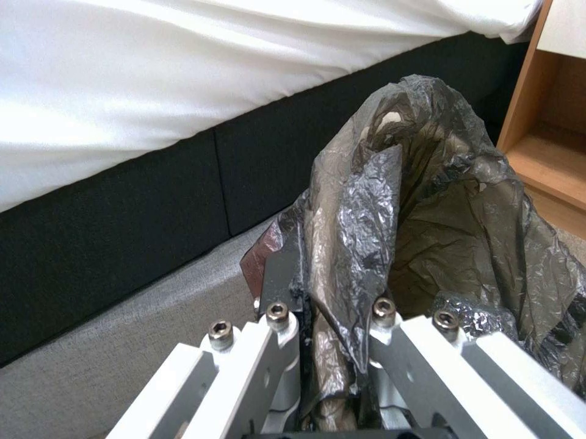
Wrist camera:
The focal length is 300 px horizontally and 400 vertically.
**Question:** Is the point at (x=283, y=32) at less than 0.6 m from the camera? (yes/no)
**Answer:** yes

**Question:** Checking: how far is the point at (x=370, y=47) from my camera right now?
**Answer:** About 43.0 cm.

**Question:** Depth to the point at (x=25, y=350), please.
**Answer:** The point at (x=25, y=350) sits about 37.2 cm away.

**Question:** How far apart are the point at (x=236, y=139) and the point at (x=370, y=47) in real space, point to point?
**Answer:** That's roughly 21.9 cm.

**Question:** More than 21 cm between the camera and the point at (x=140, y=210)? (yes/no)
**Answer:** yes

